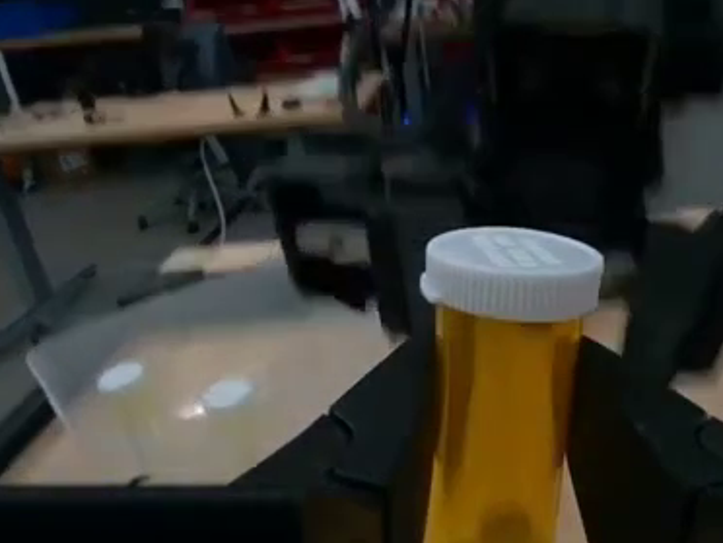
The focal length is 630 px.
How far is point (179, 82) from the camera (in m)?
2.941
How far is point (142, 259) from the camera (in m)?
2.838
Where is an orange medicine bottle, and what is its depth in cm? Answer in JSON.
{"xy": [502, 421], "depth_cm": 9.3}
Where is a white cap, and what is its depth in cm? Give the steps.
Pixel: (512, 273)
Opposite edges: (426, 264), (599, 283)
Apparent span = sqrt((599 - 426)^2 + (283 - 264)^2) = 174 px
Physical span ≈ 2.6 cm
Depth = focal length * physical span / apparent span = 630 * 2.6 / 174 = 9.4 cm
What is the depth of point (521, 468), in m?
0.096
